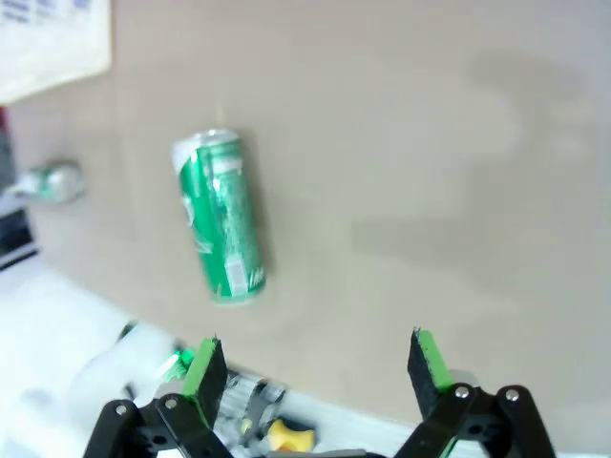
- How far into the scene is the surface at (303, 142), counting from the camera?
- Looks like 25.0 centimetres.
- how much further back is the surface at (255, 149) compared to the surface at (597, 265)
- 8.9 centimetres behind.
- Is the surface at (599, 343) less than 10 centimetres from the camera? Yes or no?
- no
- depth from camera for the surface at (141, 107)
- Approximately 30.8 centimetres.
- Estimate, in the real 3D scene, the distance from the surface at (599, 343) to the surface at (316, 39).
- approx 30.8 centimetres
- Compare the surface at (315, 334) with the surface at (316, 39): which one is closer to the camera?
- It looks like the surface at (316, 39) is nearer.
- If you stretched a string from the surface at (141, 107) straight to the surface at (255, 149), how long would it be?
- 14.1 centimetres
